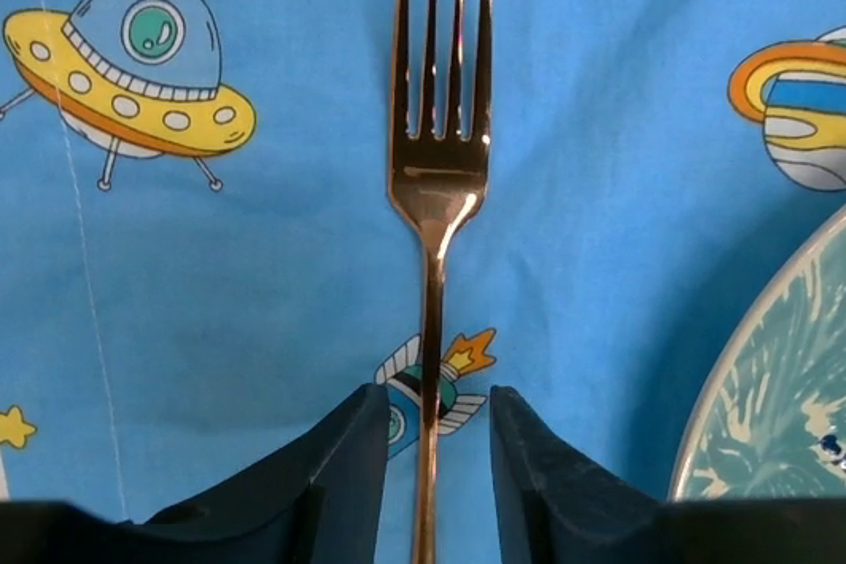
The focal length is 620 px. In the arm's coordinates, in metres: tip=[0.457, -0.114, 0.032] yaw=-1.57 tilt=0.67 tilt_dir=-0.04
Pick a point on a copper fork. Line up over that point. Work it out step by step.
Copper fork: pixel (439, 162)
Going straight down, the gripper lands at: (435, 384)
Error right in the image: about 0.003 m
Error up in the image: about 0.054 m
Image right, in the arm's axes = (cos(yaw), sin(yaw)) = (cos(-1.57), sin(-1.57)) = (0.001, -1.000)
Image up, in the arm's axes = (-sin(yaw), cos(yaw)) = (1.000, 0.001)
Move = error right * image right + error up * image up = 0.003 * (0.001, -1.000) + 0.054 * (1.000, 0.001) = (0.054, -0.003) m
Target = tip + move = (0.457, -0.114) + (0.054, -0.003) = (0.511, -0.117) m
Distance to move = sqrt(0.054^2 + (-0.003)^2) = 0.054 m
Lined up before moving (within 0.02 m)? 0.054 >= 0.02, so no
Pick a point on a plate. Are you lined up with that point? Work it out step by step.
Plate: pixel (830, 396)
Going straight down, the gripper lands at: (435, 384)
Error right in the image: about 0.098 m
Error up in the image: about -0.002 m
Image right, in the arm's axes = (cos(yaw), sin(yaw)) = (cos(-1.57), sin(-1.57)) = (0.001, -1.000)
Image up, in the arm's axes = (-sin(yaw), cos(yaw)) = (1.000, 0.001)
Move = error right * image right + error up * image up = 0.098 * (0.001, -1.000) + (-0.002) * (1.000, 0.001) = (-0.002, -0.098) m
Target = tip + move = (0.457, -0.114) + (-0.002, -0.098) = (0.455, -0.212) m
Distance to move = sqrt((-0.002)^2 + (-0.098)^2) = 0.098 m
Lined up (within 0.02 m)? 0.098 >= 0.02, so no
